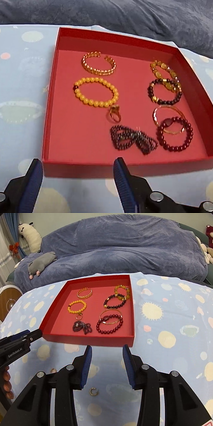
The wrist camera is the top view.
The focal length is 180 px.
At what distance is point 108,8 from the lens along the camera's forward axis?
752mm

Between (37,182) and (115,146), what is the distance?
0.133 meters

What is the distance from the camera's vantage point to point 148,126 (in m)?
0.259

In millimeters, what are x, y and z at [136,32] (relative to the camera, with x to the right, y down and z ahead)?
(153, -356, 837)

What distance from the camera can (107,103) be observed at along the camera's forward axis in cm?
25.9

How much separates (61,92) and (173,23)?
83.0cm

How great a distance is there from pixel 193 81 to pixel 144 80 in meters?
0.091

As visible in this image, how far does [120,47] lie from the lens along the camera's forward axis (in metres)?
0.337

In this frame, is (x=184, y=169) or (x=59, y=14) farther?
(x=59, y=14)

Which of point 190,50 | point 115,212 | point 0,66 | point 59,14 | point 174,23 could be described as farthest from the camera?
point 190,50

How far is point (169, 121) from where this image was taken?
0.264 meters

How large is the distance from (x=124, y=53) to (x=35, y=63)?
16.9cm

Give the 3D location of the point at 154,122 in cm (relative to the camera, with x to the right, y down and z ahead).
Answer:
(7.1, 2.4, 26.5)

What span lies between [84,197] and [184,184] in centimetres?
13.2

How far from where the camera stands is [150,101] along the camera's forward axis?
294 millimetres

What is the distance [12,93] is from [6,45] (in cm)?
13.9

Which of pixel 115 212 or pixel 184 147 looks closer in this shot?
pixel 115 212

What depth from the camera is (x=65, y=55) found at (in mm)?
316

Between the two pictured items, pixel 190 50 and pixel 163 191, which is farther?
pixel 190 50

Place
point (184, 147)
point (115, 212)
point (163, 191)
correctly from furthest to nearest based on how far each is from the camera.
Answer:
point (184, 147), point (163, 191), point (115, 212)

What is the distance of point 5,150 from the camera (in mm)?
183

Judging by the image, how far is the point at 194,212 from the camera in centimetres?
7.2

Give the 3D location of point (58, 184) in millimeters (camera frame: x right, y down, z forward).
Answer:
(-49, 83, 177)
